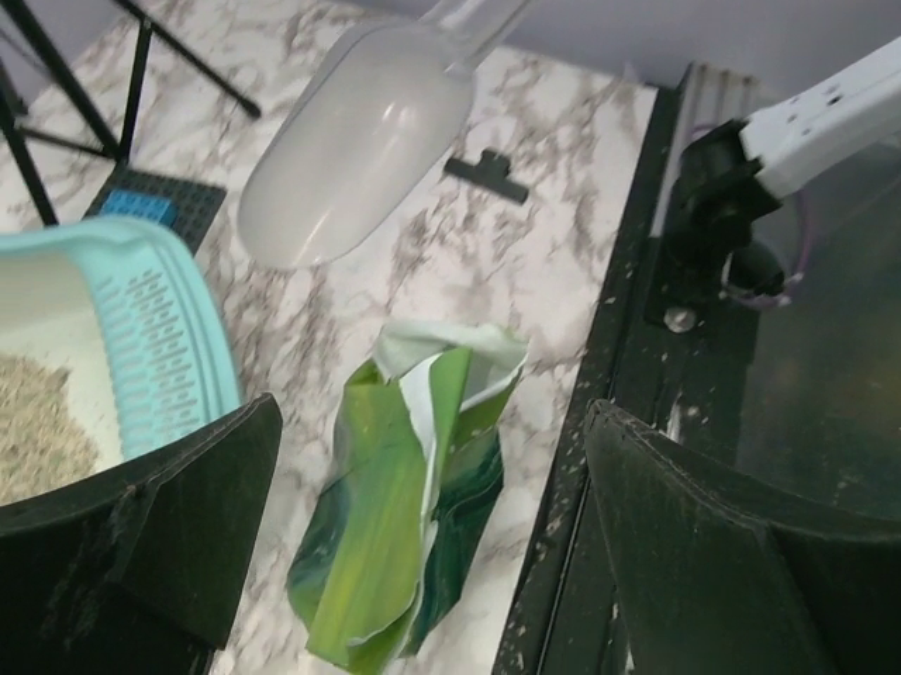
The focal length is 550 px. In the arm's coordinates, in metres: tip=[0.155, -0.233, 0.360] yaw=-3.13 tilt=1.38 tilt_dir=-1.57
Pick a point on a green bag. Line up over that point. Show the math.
Green bag: pixel (380, 568)
Spot straight below the gripper: (430, 461)
Gap right in the picture ~ -0.016 m
Gap up in the picture ~ -0.033 m
Picture right, in the arm's axes = (cos(yaw), sin(yaw)) = (cos(-3.13), sin(-3.13)) = (-1.000, -0.012)
Picture up, in the arm's axes = (-sin(yaw), cos(yaw)) = (0.012, -1.000)
Move = gap right * picture right + gap up * picture up = -0.016 * (-1.000, -0.012) + (-0.033) * (0.012, -1.000) = (0.016, 0.033) m
Goal = tip + move = (0.155, -0.233) + (0.016, 0.033) = (0.171, -0.200) m
Length of the move = sqrt(0.016**2 + 0.033**2) = 0.037 m
Lined up before moving (within 0.02 m)? 0.037 >= 0.02, so no
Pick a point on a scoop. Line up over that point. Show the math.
Scoop: pixel (386, 104)
Spot straight below the gripper: (430, 461)
Gap right in the picture ~ -0.021 m
Gap up in the picture ~ 0.128 m
Picture right, in the arm's axes = (cos(yaw), sin(yaw)) = (cos(-3.13), sin(-3.13)) = (-1.000, -0.012)
Picture up, in the arm's axes = (-sin(yaw), cos(yaw)) = (0.012, -1.000)
Move = gap right * picture right + gap up * picture up = -0.021 * (-1.000, -0.012) + 0.128 * (0.012, -1.000) = (0.023, -0.128) m
Goal = tip + move = (0.155, -0.233) + (0.023, -0.128) = (0.178, -0.361) m
Length of the move = sqrt(0.023**2 + (-0.128)**2) = 0.130 m
Lined up before moving (within 0.02 m)? 0.130 >= 0.02, so no
